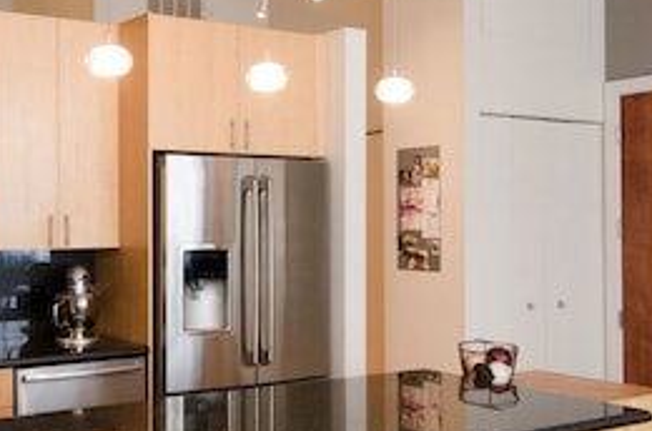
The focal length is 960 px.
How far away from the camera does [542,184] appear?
5.83 metres

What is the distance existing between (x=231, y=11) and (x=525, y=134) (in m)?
2.54

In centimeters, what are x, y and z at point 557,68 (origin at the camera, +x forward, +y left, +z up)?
(592, -139, 88)

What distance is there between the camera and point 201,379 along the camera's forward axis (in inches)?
170

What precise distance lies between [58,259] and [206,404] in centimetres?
210

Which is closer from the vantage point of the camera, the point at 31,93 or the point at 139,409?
the point at 139,409

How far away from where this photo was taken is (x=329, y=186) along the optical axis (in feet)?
15.5

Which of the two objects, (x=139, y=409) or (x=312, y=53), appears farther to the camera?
(x=312, y=53)

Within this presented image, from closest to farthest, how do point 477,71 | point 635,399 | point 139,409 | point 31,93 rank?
1. point 139,409
2. point 635,399
3. point 31,93
4. point 477,71

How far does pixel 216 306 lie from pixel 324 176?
0.86 meters

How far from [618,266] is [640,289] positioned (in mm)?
196

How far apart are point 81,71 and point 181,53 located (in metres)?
0.47

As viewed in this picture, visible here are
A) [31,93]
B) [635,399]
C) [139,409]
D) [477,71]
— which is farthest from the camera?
[477,71]

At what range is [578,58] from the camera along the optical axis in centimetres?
605

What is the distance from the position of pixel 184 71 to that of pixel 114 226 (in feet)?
2.58

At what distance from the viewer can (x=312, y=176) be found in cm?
464

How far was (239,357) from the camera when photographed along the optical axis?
14.4 ft

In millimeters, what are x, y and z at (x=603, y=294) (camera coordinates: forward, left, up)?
(6175, -1721, -494)

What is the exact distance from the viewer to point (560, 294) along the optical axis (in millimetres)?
5907

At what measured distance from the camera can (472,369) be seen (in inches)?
126

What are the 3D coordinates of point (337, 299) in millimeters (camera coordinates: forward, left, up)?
(4655, -48, -405)

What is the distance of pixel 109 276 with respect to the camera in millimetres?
4521
